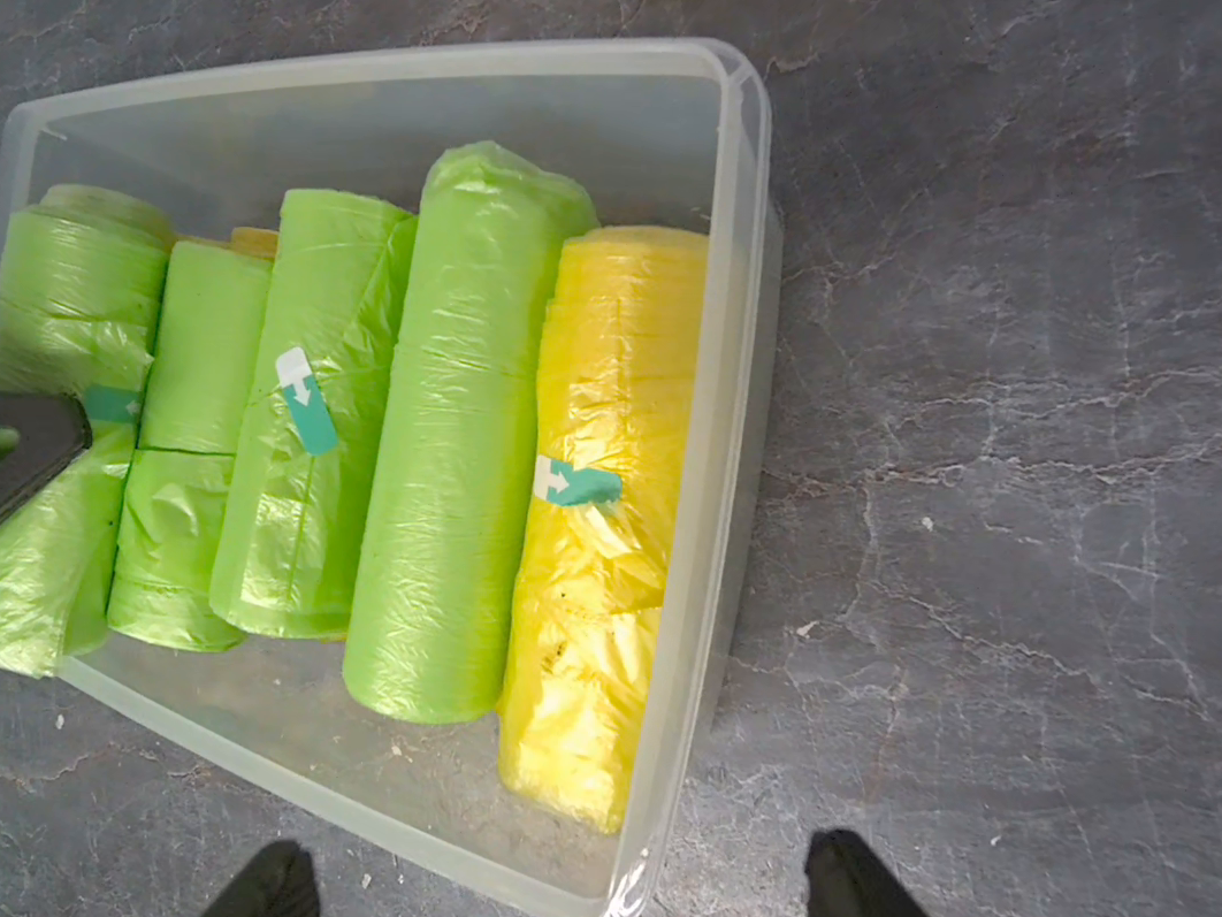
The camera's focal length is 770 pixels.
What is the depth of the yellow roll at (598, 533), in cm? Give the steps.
Real size ≈ 13.4 cm
Edges: (565, 814), (634, 227)
Size in the image = sqrt((634 - 565)^2 + (814 - 227)^2) = 591 px
Distance from the camera = focal length * real size / size in the image = 770 * 13.4 / 591 = 17.5 cm
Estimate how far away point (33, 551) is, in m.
0.248
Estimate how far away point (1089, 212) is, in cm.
21.5
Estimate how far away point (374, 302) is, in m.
0.232
